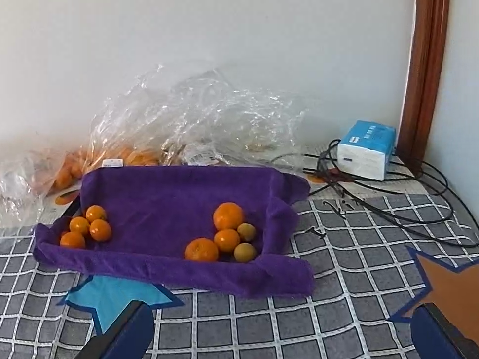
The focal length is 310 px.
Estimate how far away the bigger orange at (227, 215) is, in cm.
41.3
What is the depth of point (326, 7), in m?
0.48
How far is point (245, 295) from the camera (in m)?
0.33
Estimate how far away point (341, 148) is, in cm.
52.2
